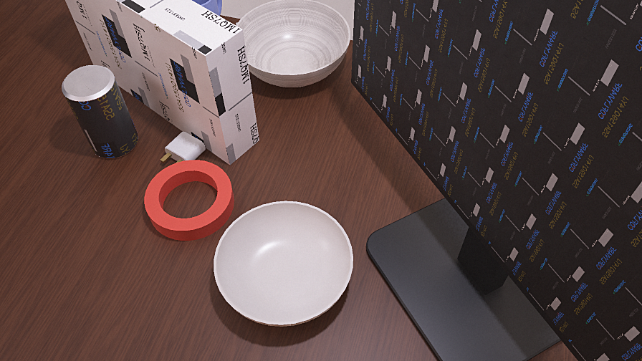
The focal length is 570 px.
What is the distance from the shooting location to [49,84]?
2.948 ft

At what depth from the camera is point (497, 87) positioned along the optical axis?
1.562 feet

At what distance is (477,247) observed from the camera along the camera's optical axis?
638 millimetres

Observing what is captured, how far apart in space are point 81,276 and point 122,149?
188 mm

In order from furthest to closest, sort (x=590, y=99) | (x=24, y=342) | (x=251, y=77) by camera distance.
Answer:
(x=251, y=77) → (x=24, y=342) → (x=590, y=99)

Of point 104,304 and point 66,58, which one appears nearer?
point 104,304

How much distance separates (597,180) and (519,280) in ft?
0.60

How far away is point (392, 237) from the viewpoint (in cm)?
71.4

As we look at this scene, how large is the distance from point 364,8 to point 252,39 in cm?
32.3

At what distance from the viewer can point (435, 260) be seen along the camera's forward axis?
0.69 meters

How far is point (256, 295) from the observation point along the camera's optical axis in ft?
2.22

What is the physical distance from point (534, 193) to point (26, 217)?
0.63 m

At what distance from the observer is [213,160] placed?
0.80 metres

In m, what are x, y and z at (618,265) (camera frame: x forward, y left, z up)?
(0.429, -0.223, -0.064)

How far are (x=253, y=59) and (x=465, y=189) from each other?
45.0 centimetres

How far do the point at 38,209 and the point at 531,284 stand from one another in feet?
2.02

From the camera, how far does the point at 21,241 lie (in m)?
0.73

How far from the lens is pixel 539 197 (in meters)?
0.48

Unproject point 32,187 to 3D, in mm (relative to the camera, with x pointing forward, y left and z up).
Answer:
(779, 393, -9)

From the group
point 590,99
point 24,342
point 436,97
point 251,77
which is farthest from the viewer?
point 251,77

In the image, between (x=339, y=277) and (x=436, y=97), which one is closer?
(x=436, y=97)

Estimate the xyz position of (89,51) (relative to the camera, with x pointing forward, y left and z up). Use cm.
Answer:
(88.2, 35.7, 19.9)

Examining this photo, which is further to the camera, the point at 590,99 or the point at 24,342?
the point at 24,342
